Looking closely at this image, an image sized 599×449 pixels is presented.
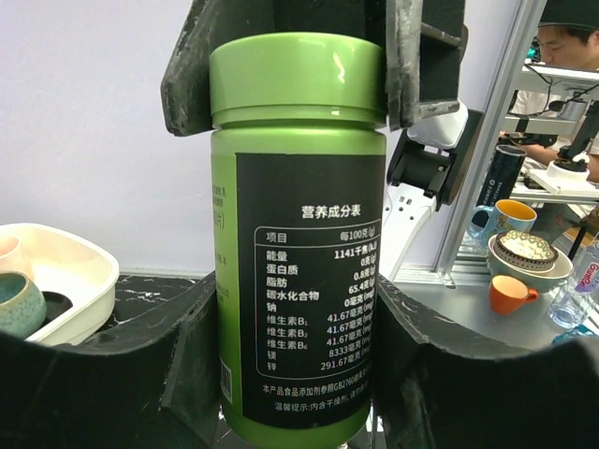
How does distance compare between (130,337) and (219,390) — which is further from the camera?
(219,390)

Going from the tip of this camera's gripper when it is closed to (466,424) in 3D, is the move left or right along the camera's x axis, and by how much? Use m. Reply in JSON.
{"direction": "right", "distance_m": 0.029}

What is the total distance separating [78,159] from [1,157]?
14.1 cm

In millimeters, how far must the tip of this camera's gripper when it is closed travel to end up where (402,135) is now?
403

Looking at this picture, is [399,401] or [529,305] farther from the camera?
[529,305]

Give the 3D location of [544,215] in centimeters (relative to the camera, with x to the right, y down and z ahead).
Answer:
(79.6, -4.0, 118.2)

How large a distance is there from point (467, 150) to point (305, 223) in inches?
17.26

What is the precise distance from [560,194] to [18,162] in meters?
1.401

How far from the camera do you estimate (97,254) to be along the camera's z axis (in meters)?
0.636

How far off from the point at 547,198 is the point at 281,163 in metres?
1.287

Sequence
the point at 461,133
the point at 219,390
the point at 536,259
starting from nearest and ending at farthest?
the point at 219,390
the point at 461,133
the point at 536,259

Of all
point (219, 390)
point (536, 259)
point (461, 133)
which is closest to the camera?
point (219, 390)

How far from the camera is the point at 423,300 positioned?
70.9cm

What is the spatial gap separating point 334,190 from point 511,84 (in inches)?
26.51

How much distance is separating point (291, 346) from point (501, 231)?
2.756 ft

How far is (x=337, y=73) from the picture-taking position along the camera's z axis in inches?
3.25

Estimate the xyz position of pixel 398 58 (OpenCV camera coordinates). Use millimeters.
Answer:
(23, -40, 86)

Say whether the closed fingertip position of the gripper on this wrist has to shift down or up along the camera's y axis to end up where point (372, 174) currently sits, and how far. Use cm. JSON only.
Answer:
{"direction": "up", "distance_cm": 3.3}

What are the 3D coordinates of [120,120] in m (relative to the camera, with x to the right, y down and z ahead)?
(-0.315, -0.188, 0.632)

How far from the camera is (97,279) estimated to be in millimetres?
645

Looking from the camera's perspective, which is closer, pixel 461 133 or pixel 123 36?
pixel 461 133

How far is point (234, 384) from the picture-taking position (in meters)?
0.104

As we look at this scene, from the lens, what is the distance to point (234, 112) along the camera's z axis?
8.8 cm

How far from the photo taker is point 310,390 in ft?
0.317

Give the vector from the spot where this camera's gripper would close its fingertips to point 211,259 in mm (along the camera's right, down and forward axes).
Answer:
(-189, 49, 636)

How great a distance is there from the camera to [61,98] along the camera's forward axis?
0.612 metres

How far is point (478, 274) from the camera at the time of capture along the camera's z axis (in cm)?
78.6
